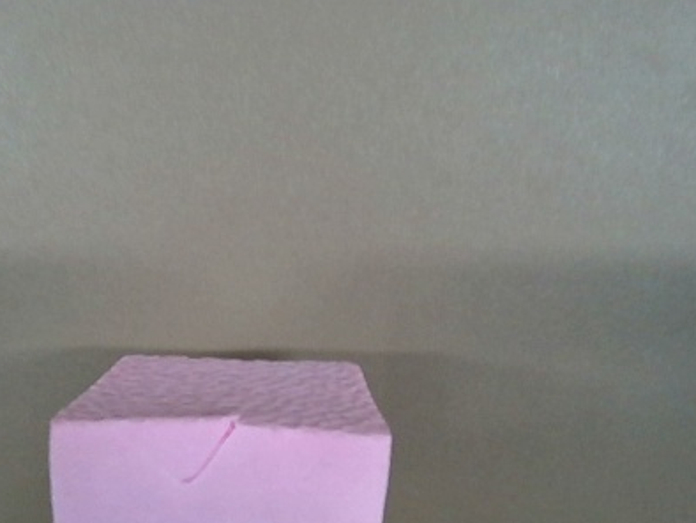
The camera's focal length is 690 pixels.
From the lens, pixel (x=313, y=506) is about 4.7 in away.
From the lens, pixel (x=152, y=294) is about 8.2 in away.
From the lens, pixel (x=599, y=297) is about 8.8 in away.
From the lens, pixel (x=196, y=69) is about 8.0 in away.
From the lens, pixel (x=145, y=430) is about 4.5 in away.
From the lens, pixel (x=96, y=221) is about 8.0 in away.
